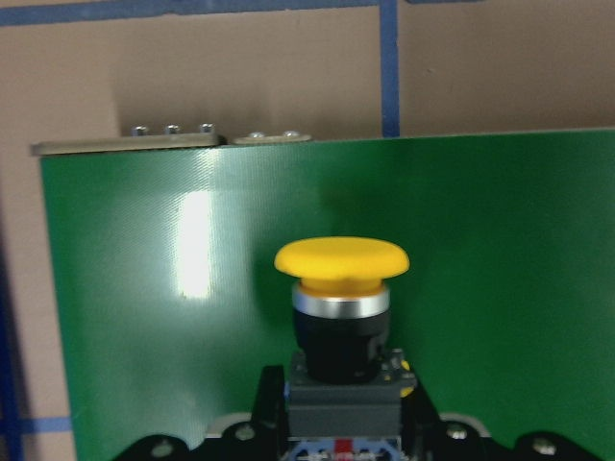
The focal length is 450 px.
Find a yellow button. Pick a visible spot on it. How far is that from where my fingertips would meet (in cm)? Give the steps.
Where the fingertips would meet: at (344, 392), depth ≈ 16.0 cm
Yellow button: at (333, 266), depth ≈ 13.8 cm
Forward = object depth − fingertip depth = 13.8 − 16.0 = -2.2 cm
Right of the fingertips ≈ -0.5 cm
Down from the fingertips ≈ -4.7 cm
Distance = √(forward² + right² + down²) = √((-2.2)² + (-0.5)² + (-4.7)²) = 5.2 cm
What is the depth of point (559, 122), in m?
0.254
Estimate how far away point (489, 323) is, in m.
0.195
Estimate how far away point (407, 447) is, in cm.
13.6
